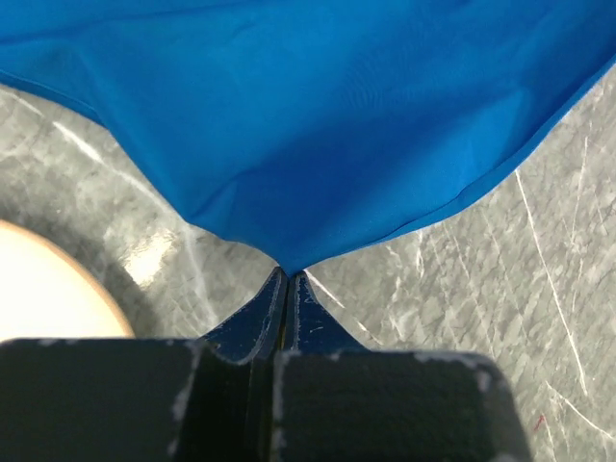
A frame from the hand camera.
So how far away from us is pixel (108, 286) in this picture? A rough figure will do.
219 mm.
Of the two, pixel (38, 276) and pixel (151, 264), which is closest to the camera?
Pixel (38, 276).
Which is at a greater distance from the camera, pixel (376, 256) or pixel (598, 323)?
Pixel (598, 323).
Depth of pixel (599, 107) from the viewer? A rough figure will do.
327 mm.
